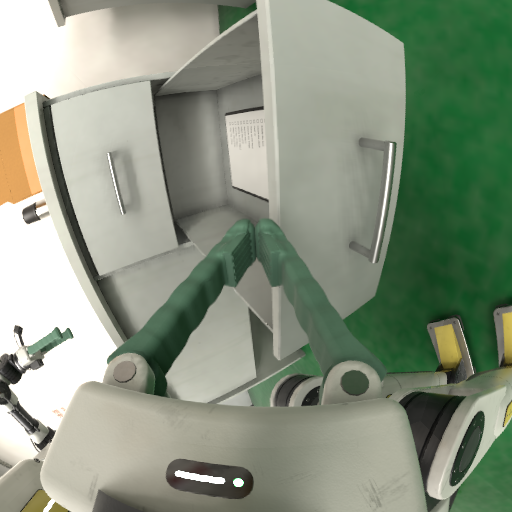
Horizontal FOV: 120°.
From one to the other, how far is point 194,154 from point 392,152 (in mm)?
598

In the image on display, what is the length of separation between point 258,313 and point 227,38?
0.376 m

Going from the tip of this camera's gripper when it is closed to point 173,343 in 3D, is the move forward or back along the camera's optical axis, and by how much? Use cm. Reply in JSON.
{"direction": "back", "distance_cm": 7.9}

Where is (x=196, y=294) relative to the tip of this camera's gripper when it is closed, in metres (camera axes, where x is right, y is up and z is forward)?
(-0.029, -0.031, -0.063)

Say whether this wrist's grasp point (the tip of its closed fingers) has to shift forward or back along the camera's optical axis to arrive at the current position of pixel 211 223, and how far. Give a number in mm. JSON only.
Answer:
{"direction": "forward", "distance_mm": 492}

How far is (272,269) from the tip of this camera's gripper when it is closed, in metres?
0.043

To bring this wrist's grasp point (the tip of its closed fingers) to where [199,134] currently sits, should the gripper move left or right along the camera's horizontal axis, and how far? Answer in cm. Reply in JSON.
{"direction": "left", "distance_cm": 16.5}

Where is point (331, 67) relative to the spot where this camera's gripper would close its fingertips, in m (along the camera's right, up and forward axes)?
(0.064, 0.148, -0.019)

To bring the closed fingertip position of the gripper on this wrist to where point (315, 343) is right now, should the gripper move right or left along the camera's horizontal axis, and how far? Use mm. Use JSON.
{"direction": "right", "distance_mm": 24}

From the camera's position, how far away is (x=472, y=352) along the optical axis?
433mm

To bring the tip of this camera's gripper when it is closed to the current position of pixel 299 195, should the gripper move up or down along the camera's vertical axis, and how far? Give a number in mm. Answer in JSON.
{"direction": "up", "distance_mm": 38}

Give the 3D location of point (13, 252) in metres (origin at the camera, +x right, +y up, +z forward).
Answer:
(-1.210, 0.017, 0.789)

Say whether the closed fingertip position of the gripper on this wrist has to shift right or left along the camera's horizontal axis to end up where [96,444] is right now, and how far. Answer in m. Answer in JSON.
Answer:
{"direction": "left", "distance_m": 0.040}

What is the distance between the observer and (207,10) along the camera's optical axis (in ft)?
2.550

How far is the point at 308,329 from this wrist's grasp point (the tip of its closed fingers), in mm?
88

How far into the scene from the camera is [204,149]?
667 millimetres

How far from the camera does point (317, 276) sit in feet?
0.871

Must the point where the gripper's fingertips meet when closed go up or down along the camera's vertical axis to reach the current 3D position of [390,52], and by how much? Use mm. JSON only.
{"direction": "up", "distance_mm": 222}

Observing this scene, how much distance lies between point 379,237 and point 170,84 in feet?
1.645

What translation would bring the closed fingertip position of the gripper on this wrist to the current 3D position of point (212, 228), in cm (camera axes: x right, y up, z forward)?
(-11.6, 6.0, 46.3)
